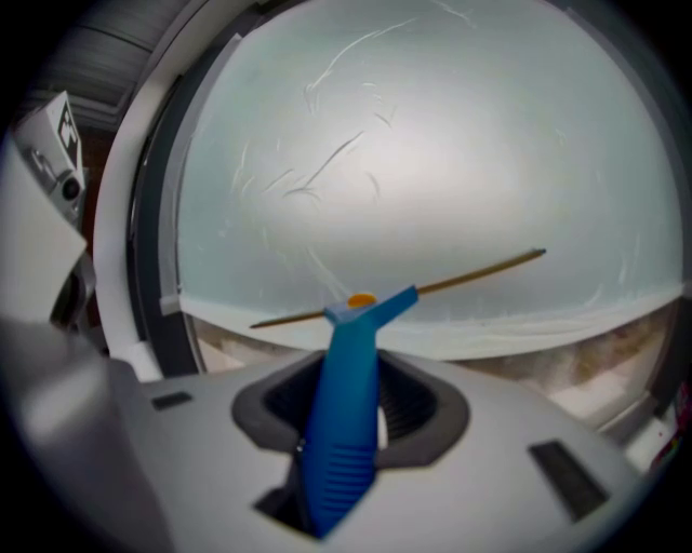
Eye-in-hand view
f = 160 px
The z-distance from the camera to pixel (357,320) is 0.103 m.
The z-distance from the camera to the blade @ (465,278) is 0.139 m.
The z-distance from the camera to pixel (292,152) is 0.186 m.
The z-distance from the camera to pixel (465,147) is 0.122 m.
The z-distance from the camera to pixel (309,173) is 0.180 m.
